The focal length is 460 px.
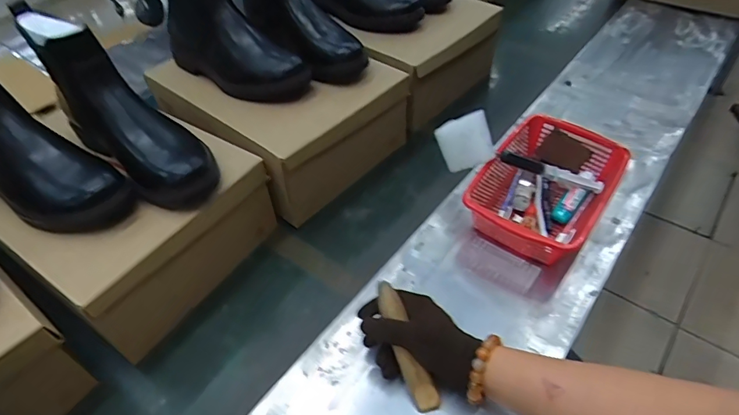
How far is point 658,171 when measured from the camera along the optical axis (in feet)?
2.276

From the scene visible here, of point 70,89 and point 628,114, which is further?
point 628,114

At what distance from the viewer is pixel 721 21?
0.958m

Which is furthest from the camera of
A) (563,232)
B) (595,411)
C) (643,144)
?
(643,144)

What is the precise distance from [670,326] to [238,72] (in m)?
1.362

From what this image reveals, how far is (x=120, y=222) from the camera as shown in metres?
0.520

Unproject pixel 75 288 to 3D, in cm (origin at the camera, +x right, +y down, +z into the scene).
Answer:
(-29.2, 8.0, 45.8)

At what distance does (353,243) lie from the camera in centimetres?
64.1

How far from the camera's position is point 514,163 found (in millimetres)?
624

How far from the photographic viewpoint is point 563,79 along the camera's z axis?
860 mm

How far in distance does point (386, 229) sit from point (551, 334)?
25.1 centimetres

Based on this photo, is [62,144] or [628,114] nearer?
[62,144]

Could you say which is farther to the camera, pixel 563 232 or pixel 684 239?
pixel 684 239

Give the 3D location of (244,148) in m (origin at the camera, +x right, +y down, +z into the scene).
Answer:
(-0.163, -0.077, 0.601)

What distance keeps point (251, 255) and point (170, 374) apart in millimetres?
175

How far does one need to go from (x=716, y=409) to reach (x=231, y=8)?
0.682 meters

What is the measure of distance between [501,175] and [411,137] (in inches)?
7.64

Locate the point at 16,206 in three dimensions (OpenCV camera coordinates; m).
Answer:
(-0.394, -0.002, 0.514)

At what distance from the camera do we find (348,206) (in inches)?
27.34

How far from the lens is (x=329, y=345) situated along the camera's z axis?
52.0 cm

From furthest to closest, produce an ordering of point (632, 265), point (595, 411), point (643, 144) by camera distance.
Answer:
point (632, 265)
point (643, 144)
point (595, 411)

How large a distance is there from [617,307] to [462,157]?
104.6 centimetres

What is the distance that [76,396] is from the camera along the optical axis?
514 mm
